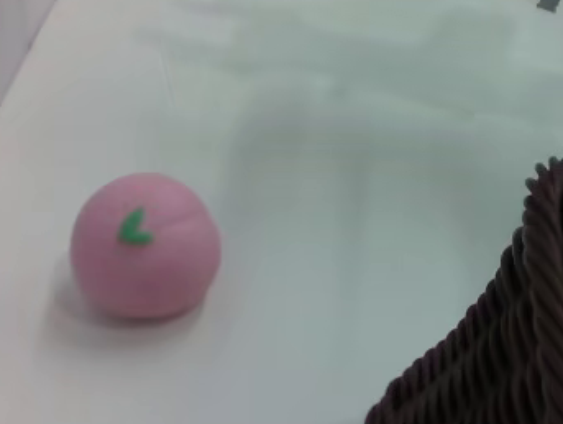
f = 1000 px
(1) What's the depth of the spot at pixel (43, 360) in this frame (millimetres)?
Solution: 473 mm.
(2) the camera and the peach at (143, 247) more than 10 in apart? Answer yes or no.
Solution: Yes.
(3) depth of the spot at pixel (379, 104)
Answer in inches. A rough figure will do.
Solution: 25 in.
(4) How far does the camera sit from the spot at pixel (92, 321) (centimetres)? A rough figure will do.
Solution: 49 cm.
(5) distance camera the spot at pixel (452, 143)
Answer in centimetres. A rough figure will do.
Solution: 60 cm.
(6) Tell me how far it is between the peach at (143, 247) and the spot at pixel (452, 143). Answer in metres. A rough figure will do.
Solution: 0.23 m.
